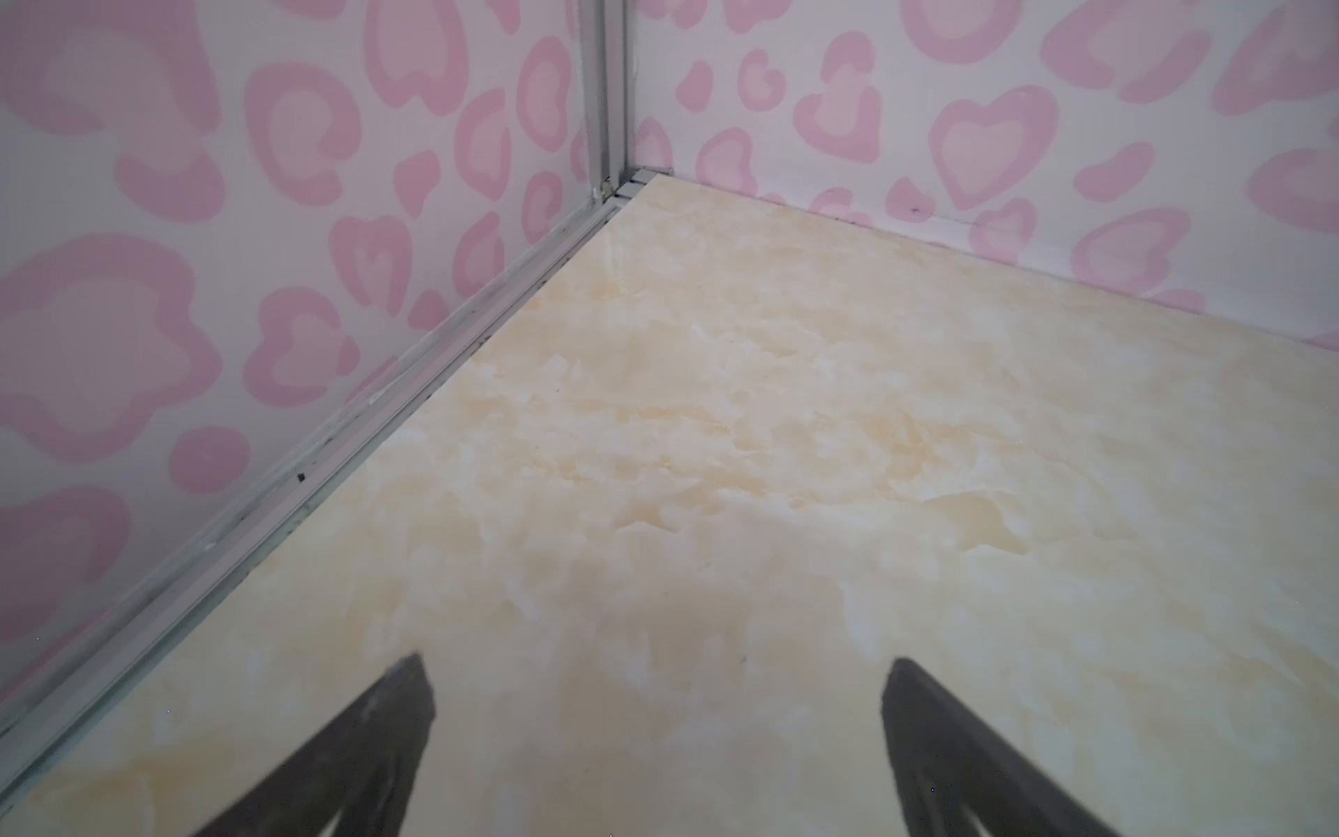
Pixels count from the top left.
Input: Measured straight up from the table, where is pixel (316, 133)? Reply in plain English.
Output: Relative to the table, the height of pixel (316, 133) is 8.9 cm.
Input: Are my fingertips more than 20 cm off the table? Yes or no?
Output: no
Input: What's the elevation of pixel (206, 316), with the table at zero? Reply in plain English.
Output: Relative to the table, the height of pixel (206, 316) is 4.3 cm.
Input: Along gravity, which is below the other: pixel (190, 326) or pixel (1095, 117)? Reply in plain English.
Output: The one that's lower is pixel (190, 326).
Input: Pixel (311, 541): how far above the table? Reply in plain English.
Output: Measured up from the table, pixel (311, 541) is at 0.0 cm.
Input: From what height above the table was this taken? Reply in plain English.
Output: The camera is 18.5 cm above the table.
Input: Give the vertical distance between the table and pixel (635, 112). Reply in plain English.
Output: Measured up from the table, pixel (635, 112) is at 2.6 cm.
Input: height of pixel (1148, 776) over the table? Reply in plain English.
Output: Relative to the table, the height of pixel (1148, 776) is 0.0 cm.
